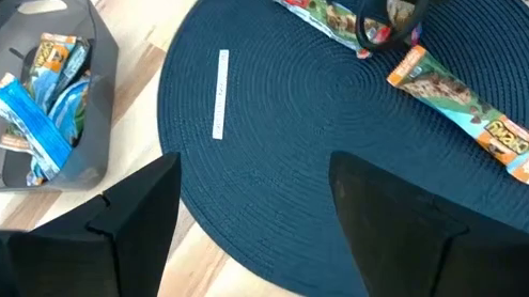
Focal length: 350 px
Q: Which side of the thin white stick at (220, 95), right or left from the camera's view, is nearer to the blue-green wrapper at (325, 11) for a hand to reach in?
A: Right.
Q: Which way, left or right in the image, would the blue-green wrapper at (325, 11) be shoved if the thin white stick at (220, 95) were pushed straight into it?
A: Right.
